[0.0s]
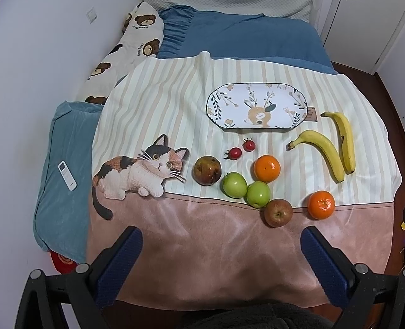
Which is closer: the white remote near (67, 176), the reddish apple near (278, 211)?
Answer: The reddish apple
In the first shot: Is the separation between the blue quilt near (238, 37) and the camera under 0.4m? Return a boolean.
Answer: False
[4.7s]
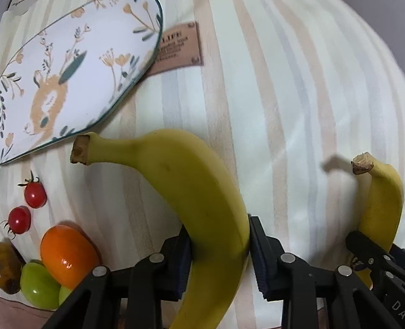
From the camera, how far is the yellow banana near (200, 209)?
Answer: Roughly 0.085m
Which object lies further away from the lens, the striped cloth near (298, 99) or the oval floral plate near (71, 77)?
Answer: The oval floral plate
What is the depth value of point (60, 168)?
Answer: Roughly 0.136m
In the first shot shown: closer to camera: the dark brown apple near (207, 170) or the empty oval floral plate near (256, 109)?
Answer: The dark brown apple
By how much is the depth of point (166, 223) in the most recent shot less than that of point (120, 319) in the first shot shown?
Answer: 0.687m
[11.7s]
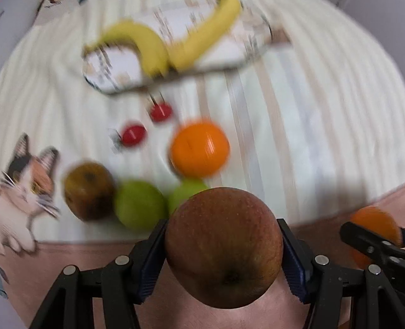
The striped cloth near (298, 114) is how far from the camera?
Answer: Roughly 0.233m
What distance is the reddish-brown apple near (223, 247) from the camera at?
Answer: Roughly 0.078m
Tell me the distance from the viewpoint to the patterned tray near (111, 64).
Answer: Roughly 0.238m
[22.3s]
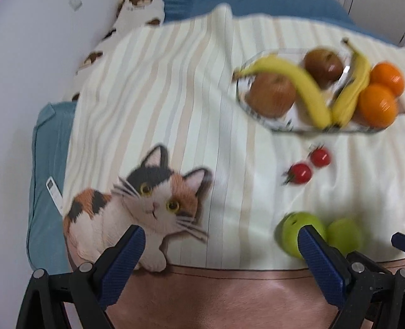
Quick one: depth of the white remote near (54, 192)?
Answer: Roughly 0.544m
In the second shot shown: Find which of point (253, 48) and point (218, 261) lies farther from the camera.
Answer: Point (253, 48)
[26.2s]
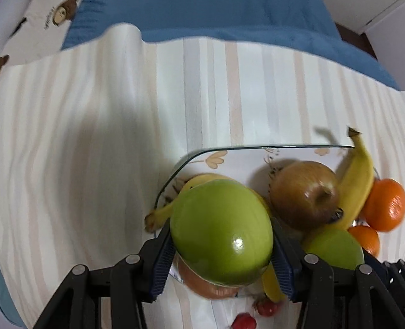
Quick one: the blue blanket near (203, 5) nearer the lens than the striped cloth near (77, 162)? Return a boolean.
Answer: False
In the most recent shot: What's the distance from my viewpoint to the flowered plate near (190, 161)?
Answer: Roughly 0.180m
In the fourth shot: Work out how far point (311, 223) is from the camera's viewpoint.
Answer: Roughly 0.185m
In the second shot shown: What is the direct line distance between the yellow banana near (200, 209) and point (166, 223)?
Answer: Roughly 0.055m
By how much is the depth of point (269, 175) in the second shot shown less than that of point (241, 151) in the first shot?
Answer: 0.310m
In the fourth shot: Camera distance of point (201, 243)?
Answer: Roughly 0.205m
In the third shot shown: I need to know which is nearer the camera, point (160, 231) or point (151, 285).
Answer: Point (151, 285)
